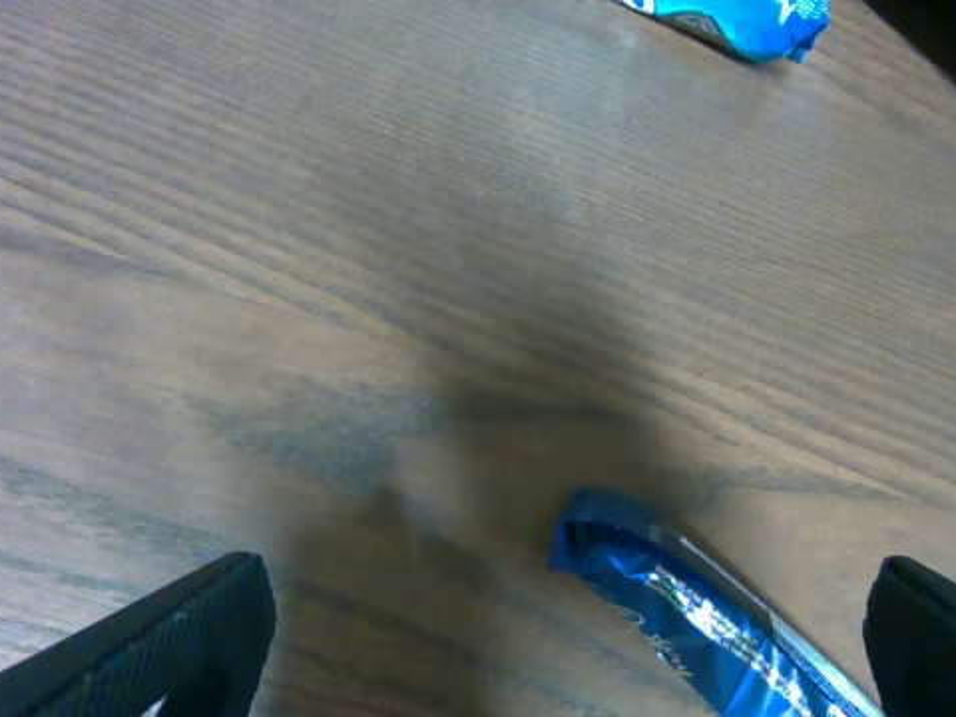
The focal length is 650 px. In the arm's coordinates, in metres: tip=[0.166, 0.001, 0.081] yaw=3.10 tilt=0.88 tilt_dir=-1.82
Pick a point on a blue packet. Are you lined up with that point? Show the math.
Blue packet: at (761, 28)
Spot straight below the gripper: (477, 608)
Gap right in the picture ≈ 0.103 m
Gap up in the picture ≈ 0.230 m
Picture right, in the arm's axes = (cos(yaw), sin(yaw)) = (cos(3.10), sin(3.10)) = (-0.999, 0.042)
Picture up, in the arm's axes = (-sin(yaw), cos(yaw)) = (-0.042, -0.999)
Move = gap right · picture right + gap up · picture up = 0.103 · (-0.999, 0.042) + 0.230 · (-0.042, -0.999) = (-0.113, -0.225) m
New position = tip + move = (0.166, 0.001) + (-0.113, -0.225) = (0.053, -0.224) m
Distance to move = √((-0.113)² + (-0.225)²) = 0.252 m
Lined up (within 0.02 m)? 0.252 ≥ 0.02, so no
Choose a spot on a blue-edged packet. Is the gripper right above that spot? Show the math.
Blue-edged packet: at (721, 638)
Spot straight below the gripper: (477, 608)
Gap right in the picture ≈ 0.062 m
Gap up in the picture ≈ -0.007 m
Picture right, in the arm's axes = (cos(yaw), sin(yaw)) = (cos(3.10), sin(3.10)) = (-0.999, 0.042)
Picture up, in the arm's axes = (-sin(yaw), cos(yaw)) = (-0.042, -0.999)
Move = gap right · picture right + gap up · picture up = 0.062 · (-0.999, 0.042) + (-0.007) · (-0.042, -0.999) = (-0.062, 0.010) m
New position = tip + move = (0.166, 0.001) + (-0.062, 0.010) = (0.104, 0.011) m
Distance to move = √((-0.062)² + 0.010²) = 0.063 m
Lined up (within 0.02 m)? 0.063 ≥ 0.02, so no
